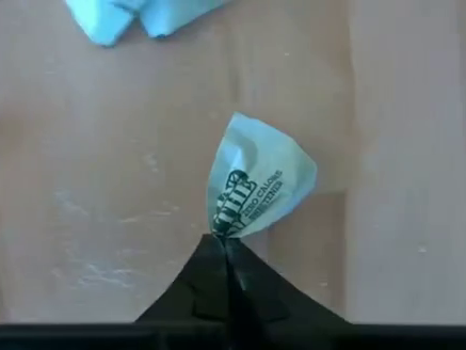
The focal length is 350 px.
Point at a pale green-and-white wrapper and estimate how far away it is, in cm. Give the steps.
Location: (262, 174)
Endpoints: (213, 166), (297, 204)
Size in pixels = √((297 - 213)² + (204 - 166)²) = 92 px
Real size ≈ 2.9 cm
Distance = focal length × real size / size in pixels = 350 × 2.9 / 92 = 11.0 cm
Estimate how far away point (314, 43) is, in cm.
11.5
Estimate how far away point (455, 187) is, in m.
0.127
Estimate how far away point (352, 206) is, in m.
0.121
